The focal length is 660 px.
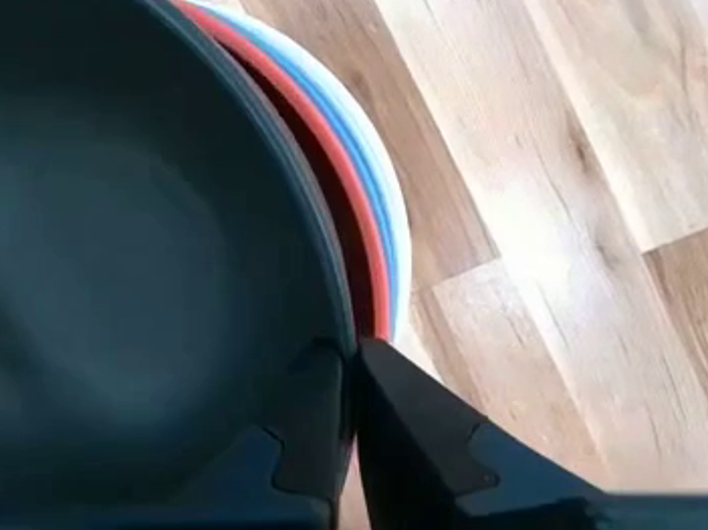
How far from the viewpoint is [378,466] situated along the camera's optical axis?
0.279 ft

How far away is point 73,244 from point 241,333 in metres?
0.04

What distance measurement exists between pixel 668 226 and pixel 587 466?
102 millimetres

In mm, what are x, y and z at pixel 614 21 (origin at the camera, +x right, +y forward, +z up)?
(85, 225, 81)

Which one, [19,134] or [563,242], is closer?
[19,134]

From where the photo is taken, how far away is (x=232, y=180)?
0.13 metres

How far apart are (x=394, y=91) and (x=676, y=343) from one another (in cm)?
13.9

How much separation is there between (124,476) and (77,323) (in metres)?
0.04

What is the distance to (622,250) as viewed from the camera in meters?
0.25

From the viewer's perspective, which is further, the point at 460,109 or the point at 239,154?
the point at 460,109

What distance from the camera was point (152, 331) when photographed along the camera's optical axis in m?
0.15

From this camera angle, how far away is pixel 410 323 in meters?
0.27

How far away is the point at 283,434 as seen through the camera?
0.232 ft

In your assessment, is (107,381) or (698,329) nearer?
(107,381)

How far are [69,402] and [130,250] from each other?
0.04 m

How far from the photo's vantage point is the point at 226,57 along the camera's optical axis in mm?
99

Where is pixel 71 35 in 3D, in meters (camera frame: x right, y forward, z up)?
(-0.055, 0.121, 0.044)

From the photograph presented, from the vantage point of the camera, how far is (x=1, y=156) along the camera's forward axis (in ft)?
0.47

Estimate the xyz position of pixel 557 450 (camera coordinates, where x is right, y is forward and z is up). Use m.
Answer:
(0.081, 0.275, -0.075)

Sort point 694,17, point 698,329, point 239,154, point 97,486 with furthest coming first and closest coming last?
point 698,329 → point 694,17 → point 97,486 → point 239,154

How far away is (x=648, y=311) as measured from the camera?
0.25 meters

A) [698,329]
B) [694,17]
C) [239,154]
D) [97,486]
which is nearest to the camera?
[239,154]
